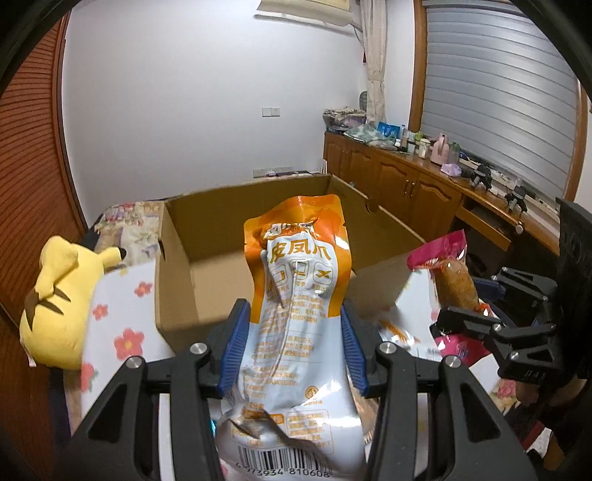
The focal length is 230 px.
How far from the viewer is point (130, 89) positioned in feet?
3.692

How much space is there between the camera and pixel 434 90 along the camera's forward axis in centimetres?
126.4

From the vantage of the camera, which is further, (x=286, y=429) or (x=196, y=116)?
(x=196, y=116)

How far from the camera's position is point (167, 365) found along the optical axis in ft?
0.224

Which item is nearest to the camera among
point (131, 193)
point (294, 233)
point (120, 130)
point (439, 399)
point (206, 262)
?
point (439, 399)

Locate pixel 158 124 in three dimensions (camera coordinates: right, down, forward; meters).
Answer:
(-1.117, -0.993, 1.429)

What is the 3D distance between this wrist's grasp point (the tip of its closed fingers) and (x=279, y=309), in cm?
3.0

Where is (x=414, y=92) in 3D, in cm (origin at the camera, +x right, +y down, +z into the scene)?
(101.4, -129.0, 140.0)

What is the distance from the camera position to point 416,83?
133.5 centimetres

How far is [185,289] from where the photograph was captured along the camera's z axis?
0.271 meters

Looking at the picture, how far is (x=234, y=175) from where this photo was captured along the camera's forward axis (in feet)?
6.640

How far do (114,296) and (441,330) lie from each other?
1.455 feet

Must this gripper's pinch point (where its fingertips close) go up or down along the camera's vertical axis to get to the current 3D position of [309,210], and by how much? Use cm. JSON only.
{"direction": "up", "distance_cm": 5.6}

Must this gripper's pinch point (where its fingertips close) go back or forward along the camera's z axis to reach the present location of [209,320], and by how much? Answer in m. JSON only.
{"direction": "forward", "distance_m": 0.020}

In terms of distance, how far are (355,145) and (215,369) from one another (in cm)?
199.5

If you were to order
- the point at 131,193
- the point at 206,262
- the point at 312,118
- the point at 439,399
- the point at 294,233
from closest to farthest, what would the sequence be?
the point at 439,399 → the point at 294,233 → the point at 206,262 → the point at 131,193 → the point at 312,118

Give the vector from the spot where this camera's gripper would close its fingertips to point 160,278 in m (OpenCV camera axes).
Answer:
(-0.125, -0.003, 0.054)

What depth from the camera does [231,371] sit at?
0.251ft

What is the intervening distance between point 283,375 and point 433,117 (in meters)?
2.070

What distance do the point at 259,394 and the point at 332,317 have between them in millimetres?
49

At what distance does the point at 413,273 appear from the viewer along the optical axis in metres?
0.380

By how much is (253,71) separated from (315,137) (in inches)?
36.30

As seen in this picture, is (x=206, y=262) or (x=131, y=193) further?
(x=131, y=193)

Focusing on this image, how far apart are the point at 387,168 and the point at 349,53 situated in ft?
4.582

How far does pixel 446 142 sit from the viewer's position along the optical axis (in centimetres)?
122.7

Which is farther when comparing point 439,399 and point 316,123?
point 316,123

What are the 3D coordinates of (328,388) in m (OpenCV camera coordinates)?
(0.014, 0.060, 0.081)
